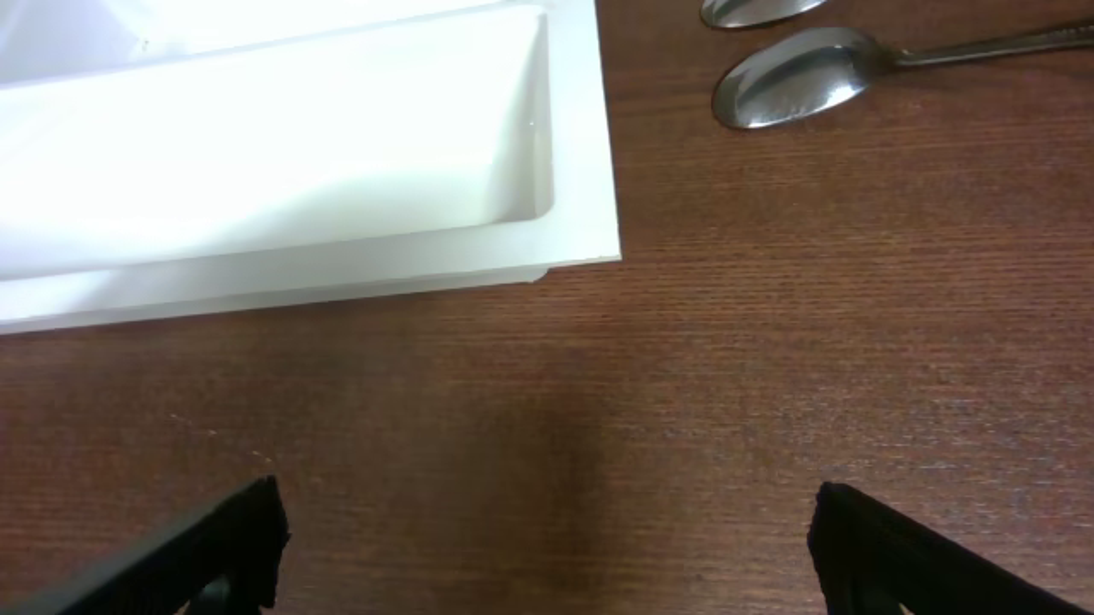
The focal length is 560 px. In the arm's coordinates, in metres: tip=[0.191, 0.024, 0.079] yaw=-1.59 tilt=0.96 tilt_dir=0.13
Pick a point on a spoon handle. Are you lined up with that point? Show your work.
Spoon handle: at (1065, 36)
Spot straight below the gripper: (597, 553)
Error right in the picture: about 0.191 m
Error up in the picture: about 0.185 m
Picture right, in the arm's axes = (cos(yaw), sin(yaw)) = (cos(-1.59), sin(-1.59)) = (-0.019, -1.000)
Picture up, in the arm's axes = (-sin(yaw), cos(yaw)) = (1.000, -0.019)
Move = error right * picture right + error up * picture up = 0.191 * (-0.019, -1.000) + 0.185 * (1.000, -0.019) = (0.181, -0.195) m
New position = tip + move = (0.191, 0.024) + (0.181, -0.195) = (0.372, -0.171) m
Distance to move = sqrt(0.181^2 + (-0.195)^2) = 0.266 m
Lined up (within 0.02 m)? 0.266 >= 0.02, so no
